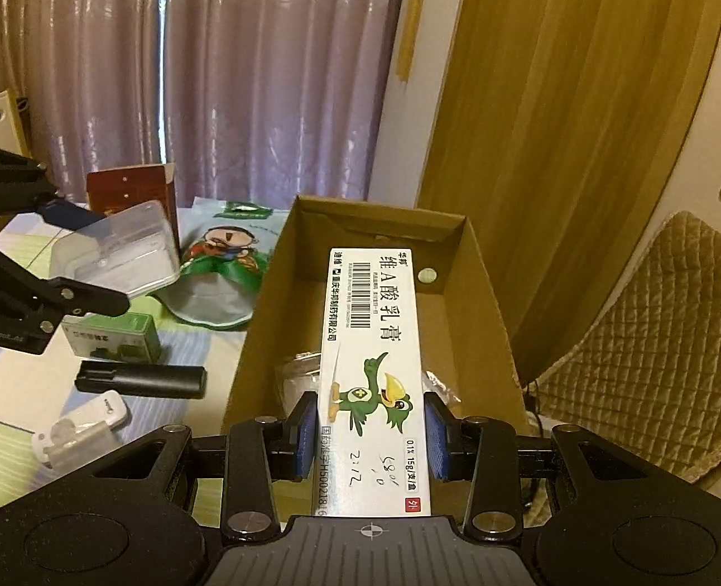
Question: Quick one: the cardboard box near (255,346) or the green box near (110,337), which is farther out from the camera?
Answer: green box

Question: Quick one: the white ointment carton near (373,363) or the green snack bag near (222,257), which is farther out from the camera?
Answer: green snack bag

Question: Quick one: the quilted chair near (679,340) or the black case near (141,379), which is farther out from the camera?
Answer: quilted chair

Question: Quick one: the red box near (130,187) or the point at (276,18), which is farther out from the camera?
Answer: point at (276,18)

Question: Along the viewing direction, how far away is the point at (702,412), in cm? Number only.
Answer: 43.8

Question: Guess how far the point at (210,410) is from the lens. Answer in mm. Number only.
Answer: 378

